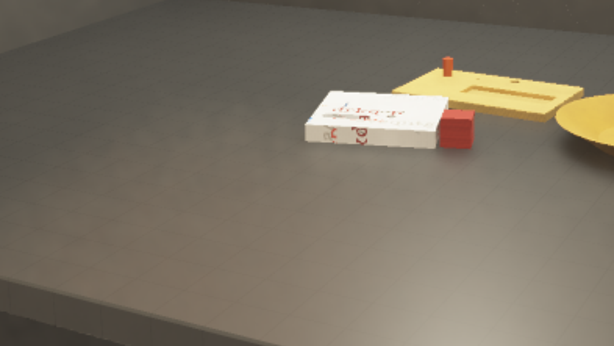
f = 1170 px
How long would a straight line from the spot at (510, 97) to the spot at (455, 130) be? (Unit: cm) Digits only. 17.4
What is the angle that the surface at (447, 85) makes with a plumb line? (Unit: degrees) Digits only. 90
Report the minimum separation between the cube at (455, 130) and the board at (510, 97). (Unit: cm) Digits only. 8.6
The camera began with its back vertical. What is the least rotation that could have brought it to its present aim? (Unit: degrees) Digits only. 20
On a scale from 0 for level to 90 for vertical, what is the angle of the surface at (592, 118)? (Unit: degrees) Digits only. 28
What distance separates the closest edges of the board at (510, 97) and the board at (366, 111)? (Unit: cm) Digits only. 1.8
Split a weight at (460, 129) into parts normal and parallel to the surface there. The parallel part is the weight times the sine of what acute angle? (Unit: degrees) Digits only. 90
